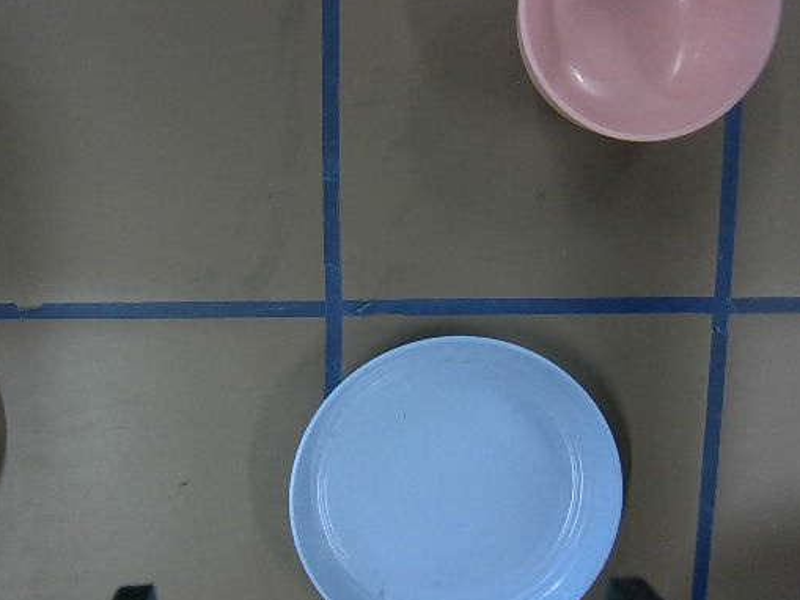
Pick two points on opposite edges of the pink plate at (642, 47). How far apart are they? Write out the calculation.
Physical size ≈ 13.1 cm
Edge pixels: (521, 49), (770, 49)
Apparent size = 770 − 521 = 249 px
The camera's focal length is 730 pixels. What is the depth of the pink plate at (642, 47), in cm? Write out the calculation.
Distance = focal length × physical size / apparent size = 730 × 13.1 / 249 = 38.4 cm
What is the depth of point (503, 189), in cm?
43.8
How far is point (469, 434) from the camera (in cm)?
45.4
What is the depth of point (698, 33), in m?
0.408
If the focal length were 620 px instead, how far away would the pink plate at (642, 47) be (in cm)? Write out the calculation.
Distance = focal length × physical size / apparent size = 620 × 13.1 / 249 = 32.6 cm
